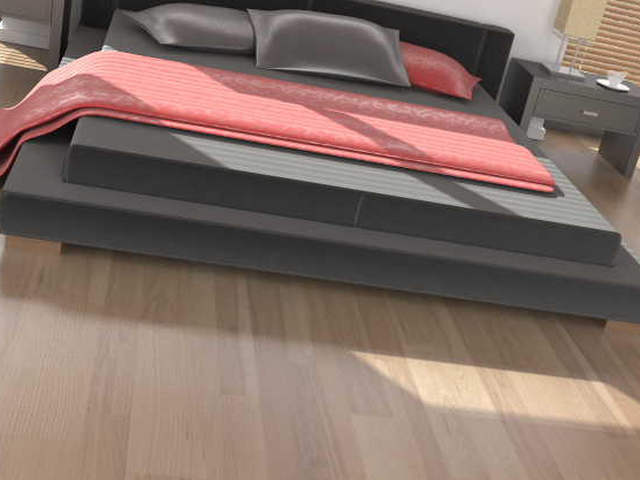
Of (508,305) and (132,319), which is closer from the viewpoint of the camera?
(132,319)

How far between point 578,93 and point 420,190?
211 centimetres

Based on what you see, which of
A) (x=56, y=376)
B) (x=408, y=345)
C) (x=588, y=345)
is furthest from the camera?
(x=588, y=345)

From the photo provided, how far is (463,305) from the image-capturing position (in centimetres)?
341

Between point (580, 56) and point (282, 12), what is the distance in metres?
2.03

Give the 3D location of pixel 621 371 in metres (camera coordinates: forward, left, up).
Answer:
(3.19, -0.96, -0.42)

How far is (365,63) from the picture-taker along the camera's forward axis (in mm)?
4652

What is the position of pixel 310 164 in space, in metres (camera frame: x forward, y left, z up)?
(3.45, 0.03, 0.25)

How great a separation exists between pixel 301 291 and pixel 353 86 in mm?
1613

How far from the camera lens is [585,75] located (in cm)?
551

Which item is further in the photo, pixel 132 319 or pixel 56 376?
pixel 132 319

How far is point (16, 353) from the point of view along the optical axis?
2.57 metres

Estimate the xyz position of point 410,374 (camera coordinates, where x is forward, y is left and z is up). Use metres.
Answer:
(2.88, -0.26, -0.38)

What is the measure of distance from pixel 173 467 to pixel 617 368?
1.59 metres

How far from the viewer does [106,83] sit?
143 inches

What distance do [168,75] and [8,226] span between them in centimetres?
116

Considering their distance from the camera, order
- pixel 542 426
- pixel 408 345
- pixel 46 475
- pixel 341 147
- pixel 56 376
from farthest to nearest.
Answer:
pixel 341 147
pixel 408 345
pixel 542 426
pixel 56 376
pixel 46 475

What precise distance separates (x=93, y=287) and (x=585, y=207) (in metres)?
1.76

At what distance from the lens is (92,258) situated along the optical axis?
316 centimetres

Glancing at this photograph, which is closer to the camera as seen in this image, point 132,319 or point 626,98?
point 132,319

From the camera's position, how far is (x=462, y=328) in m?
3.24

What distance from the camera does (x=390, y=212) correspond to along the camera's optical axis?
11.0ft

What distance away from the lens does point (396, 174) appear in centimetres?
355
